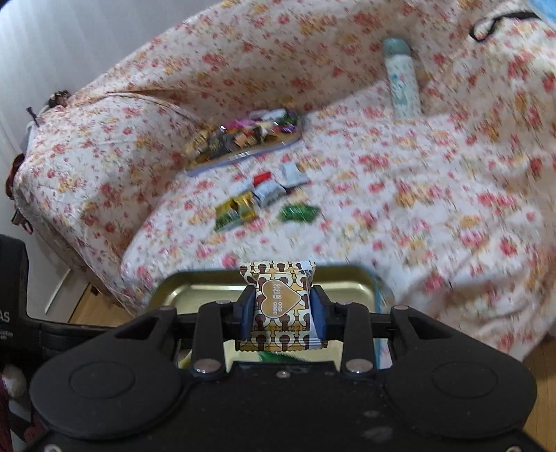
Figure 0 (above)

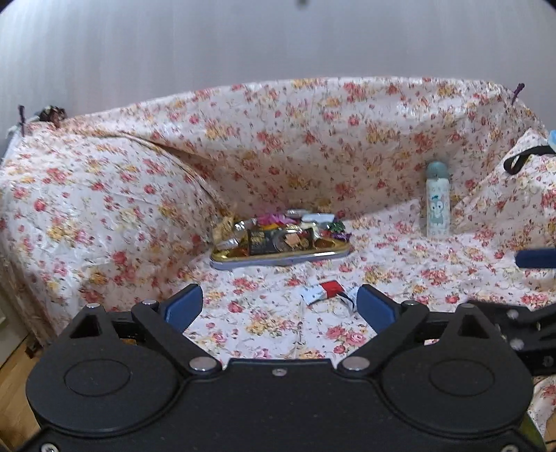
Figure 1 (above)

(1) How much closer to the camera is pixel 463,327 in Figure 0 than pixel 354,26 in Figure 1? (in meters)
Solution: 0.230 m
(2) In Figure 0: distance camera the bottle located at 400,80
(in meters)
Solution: 0.446 m
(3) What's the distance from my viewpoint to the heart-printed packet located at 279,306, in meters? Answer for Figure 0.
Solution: 0.129 m
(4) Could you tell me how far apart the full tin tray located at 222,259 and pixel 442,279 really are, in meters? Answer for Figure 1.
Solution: 0.443 m
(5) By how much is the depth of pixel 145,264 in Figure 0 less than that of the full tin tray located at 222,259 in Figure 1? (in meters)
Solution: 0.107 m
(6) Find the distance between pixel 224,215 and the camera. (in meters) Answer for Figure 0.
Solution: 0.411 m
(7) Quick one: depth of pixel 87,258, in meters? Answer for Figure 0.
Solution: 0.471 m
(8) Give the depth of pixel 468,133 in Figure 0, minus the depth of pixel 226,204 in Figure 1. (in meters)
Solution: -0.314 m
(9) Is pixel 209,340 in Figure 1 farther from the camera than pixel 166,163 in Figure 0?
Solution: no
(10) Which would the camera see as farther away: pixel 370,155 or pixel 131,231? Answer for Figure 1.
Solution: pixel 370,155
